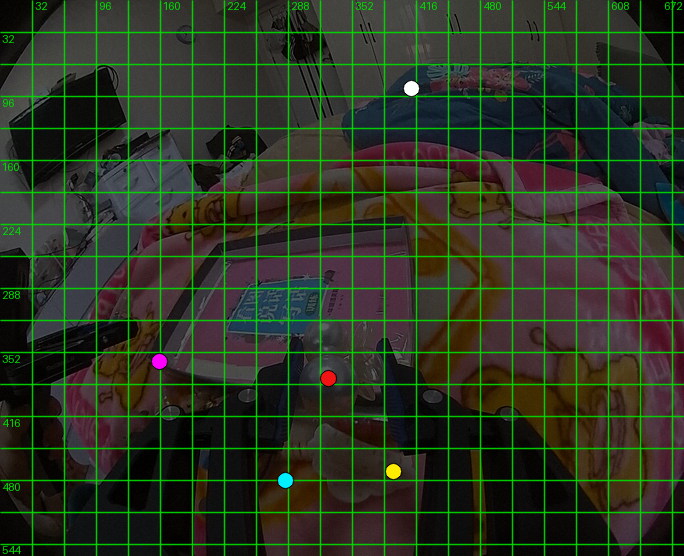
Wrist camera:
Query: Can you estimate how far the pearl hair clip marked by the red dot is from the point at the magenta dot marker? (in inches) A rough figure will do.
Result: 11
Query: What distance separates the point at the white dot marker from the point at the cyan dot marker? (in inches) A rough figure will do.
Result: 27
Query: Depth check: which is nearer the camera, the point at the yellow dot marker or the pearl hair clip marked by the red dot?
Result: pearl hair clip marked by the red dot
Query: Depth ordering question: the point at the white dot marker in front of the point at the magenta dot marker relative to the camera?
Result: No
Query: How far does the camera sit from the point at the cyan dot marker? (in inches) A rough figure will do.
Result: 7
